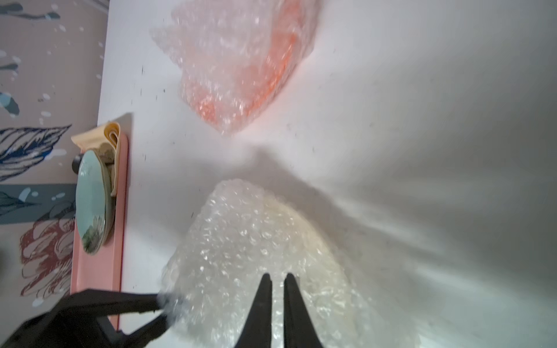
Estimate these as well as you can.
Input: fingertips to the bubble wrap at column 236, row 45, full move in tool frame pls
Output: Left by 1.3 in, up by 4.1 in, forward by 4.6 in.
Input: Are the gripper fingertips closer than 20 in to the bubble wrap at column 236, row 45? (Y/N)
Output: Y.
